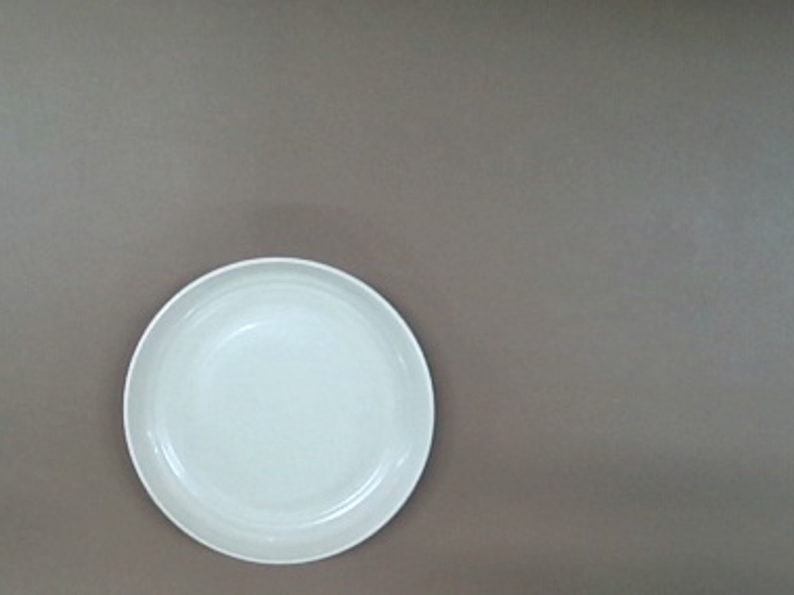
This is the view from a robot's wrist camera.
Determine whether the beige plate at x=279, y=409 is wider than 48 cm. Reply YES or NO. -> NO.
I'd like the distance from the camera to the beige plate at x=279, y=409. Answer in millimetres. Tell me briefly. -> Measured from the camera, the beige plate at x=279, y=409 is 537 mm away.
